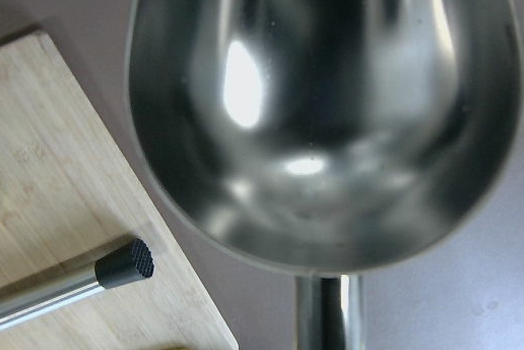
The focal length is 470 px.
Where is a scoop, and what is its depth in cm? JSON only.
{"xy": [326, 82], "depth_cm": 13.4}
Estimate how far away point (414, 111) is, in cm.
13.5
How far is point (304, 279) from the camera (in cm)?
11.8
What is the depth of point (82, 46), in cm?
32.4
